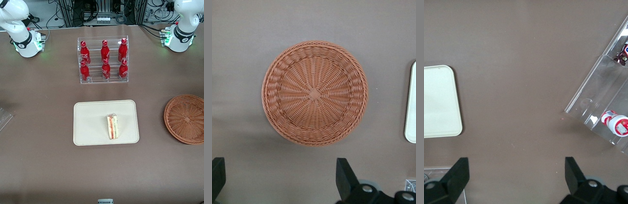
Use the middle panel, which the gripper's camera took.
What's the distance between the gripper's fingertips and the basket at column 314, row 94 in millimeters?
410

